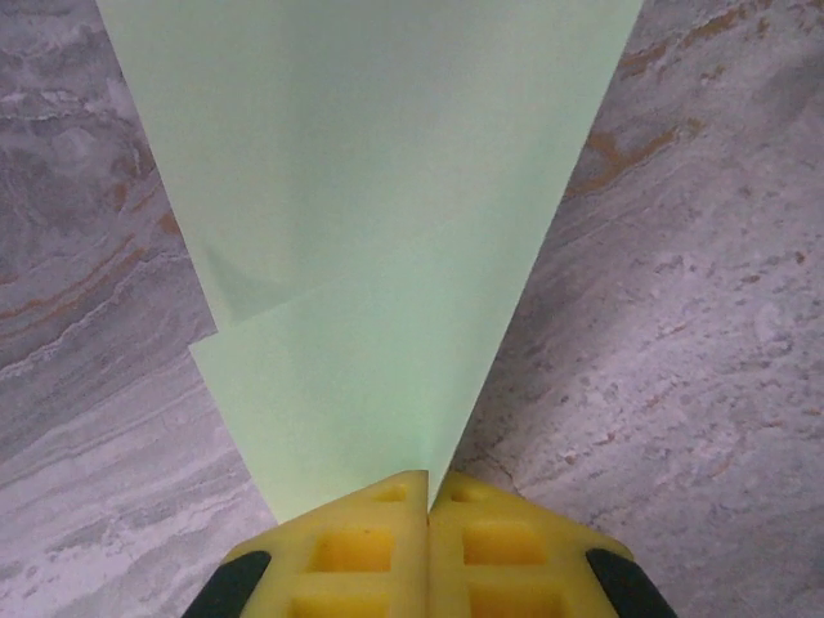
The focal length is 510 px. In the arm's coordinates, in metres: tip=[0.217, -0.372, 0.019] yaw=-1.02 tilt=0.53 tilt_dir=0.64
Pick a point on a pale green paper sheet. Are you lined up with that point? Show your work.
Pale green paper sheet: at (367, 157)
Spot straight below the gripper: (426, 496)
Offset right in the image ≈ -0.010 m
Offset up in the image ≈ 0.064 m
Image right, in the arm's axes = (cos(yaw), sin(yaw)) = (cos(-1.02), sin(-1.02)) = (0.523, -0.852)
Image up, in the arm's axes = (-sin(yaw), cos(yaw)) = (0.852, 0.523)
Move = offset right × image right + offset up × image up = -0.010 × (0.523, -0.852) + 0.064 × (0.852, 0.523) = (0.049, 0.042) m
Target = tip + move = (0.217, -0.372) + (0.049, 0.042) = (0.266, -0.330) m
Distance to move = √(0.049² + 0.042²) = 0.065 m
Lined up (within 0.02 m)? 0.065 ≥ 0.02, so no
